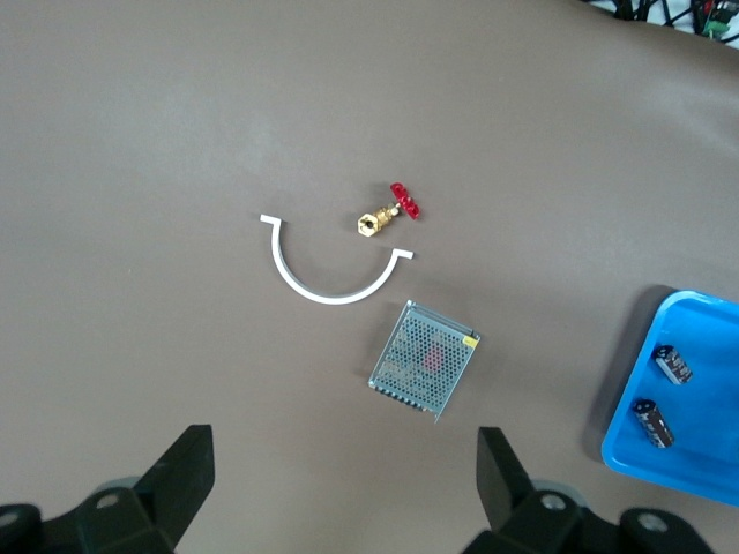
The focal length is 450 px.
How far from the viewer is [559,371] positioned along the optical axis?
2.022 ft

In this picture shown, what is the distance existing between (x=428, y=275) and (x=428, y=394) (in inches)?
6.13

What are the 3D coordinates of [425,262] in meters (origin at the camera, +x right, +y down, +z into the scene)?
(0.069, -0.025, 0.593)

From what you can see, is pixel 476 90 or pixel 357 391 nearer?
pixel 476 90

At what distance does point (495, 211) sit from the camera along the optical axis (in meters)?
0.584

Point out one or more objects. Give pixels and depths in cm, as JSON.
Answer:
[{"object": "valve", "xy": [387, 216], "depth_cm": 55.6}]

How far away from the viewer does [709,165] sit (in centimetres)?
57.7

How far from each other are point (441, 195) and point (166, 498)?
513 millimetres

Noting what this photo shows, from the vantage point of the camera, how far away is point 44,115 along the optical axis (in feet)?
1.846

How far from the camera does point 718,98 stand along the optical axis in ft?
1.853

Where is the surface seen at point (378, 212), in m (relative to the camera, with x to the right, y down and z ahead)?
(0.006, -0.085, 0.555)

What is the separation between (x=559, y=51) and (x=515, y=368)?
0.415m

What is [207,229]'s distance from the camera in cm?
58.4

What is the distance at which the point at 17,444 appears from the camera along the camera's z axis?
0.626 metres

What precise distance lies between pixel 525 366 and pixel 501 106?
346 millimetres

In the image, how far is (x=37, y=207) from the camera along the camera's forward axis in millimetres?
579

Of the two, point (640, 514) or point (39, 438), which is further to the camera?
point (39, 438)

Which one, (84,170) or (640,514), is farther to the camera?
(84,170)
